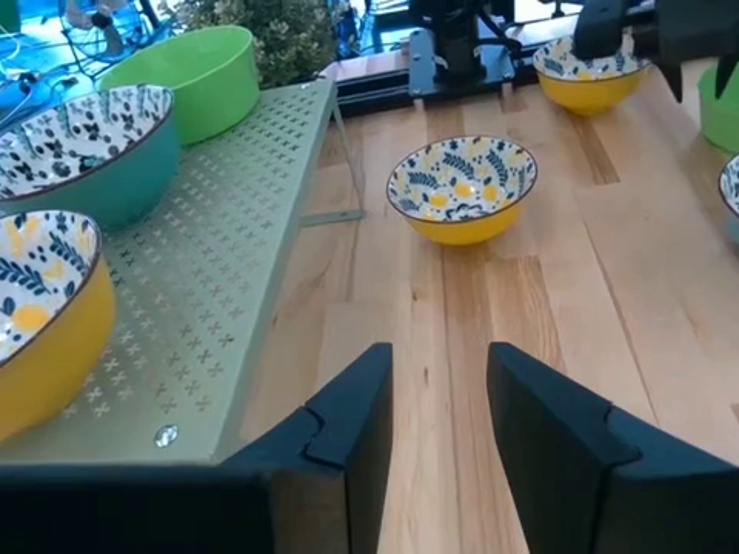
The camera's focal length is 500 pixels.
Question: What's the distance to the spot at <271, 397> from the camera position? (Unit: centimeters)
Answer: 36.4 cm

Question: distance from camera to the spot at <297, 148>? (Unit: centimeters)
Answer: 33.3 cm

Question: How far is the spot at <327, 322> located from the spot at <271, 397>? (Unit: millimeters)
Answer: 74 mm

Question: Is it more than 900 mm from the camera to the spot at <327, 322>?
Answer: no

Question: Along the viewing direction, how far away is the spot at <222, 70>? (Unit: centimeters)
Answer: 33.8 cm

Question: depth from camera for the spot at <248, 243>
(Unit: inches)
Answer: 10.7 in

